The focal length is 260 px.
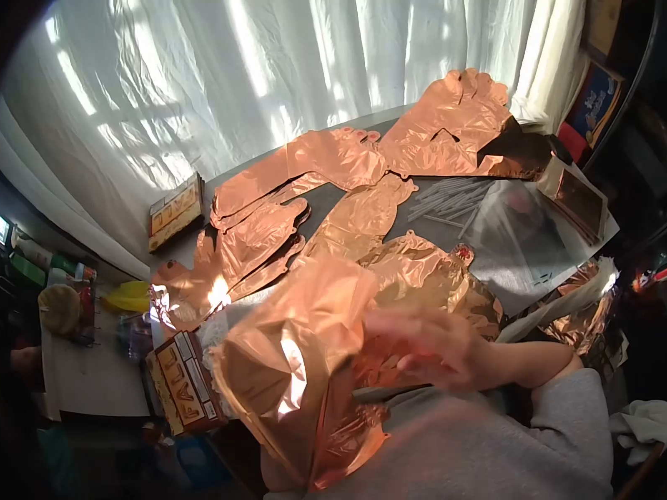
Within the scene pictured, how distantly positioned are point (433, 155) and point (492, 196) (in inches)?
6.30

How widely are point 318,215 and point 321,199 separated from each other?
3.9cm

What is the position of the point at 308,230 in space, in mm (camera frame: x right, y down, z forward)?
(-49, -39, 501)

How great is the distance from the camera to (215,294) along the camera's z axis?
1.608ft

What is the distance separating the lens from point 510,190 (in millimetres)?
443

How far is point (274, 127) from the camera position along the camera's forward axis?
604 mm

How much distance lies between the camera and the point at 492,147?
484 mm

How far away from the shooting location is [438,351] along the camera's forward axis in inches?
7.50

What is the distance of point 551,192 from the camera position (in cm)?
40.6

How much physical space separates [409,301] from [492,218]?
0.774 feet

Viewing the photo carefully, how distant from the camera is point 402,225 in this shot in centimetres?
46.2

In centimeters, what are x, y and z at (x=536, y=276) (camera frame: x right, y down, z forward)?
(37.4, 5.1, 36.4)

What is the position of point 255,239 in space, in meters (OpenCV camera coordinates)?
(-0.161, -0.022, 0.510)

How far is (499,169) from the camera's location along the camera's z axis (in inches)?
18.27

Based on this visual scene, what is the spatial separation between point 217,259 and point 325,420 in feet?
1.402

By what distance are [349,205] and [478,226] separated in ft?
0.841

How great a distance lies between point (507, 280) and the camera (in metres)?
0.378
